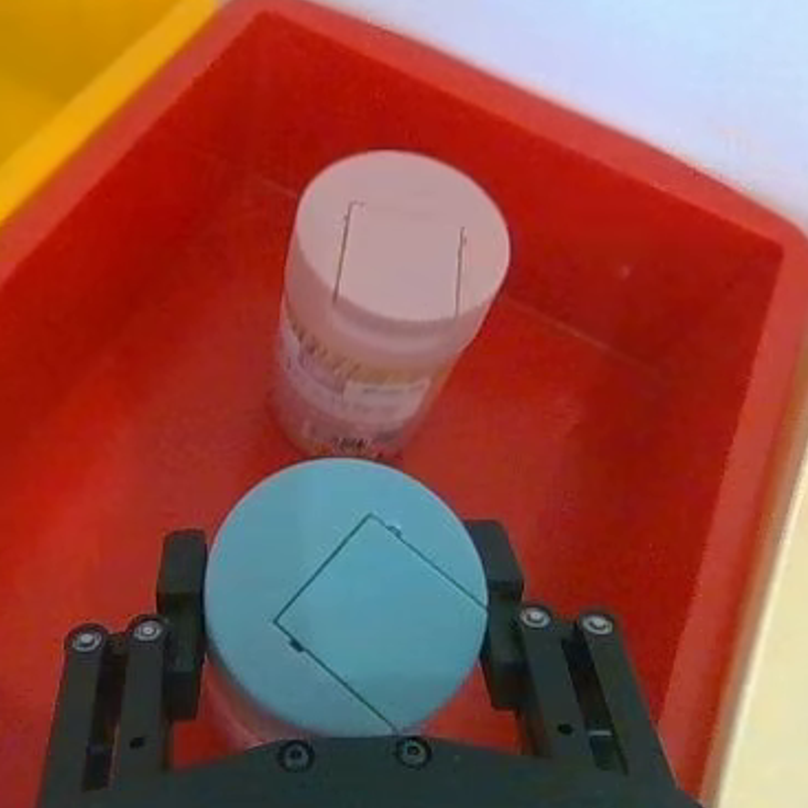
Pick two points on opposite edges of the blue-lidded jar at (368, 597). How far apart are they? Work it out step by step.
Real size ≈ 4.7 cm
Opposite edges: (203, 597), (487, 597)
Size in the image = 487 − 203 = 284 px
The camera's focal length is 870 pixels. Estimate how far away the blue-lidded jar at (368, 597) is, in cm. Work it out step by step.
Distance from the camera = focal length × real size ÷ size in the image = 870 × 4.7 ÷ 284 = 14.4 cm
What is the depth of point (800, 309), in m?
0.217
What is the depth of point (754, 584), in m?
0.170
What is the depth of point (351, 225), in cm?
19.5
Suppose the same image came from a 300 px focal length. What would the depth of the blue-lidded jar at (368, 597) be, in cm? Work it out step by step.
Distance from the camera = focal length × real size ÷ size in the image = 300 × 4.7 ÷ 284 = 5.0 cm
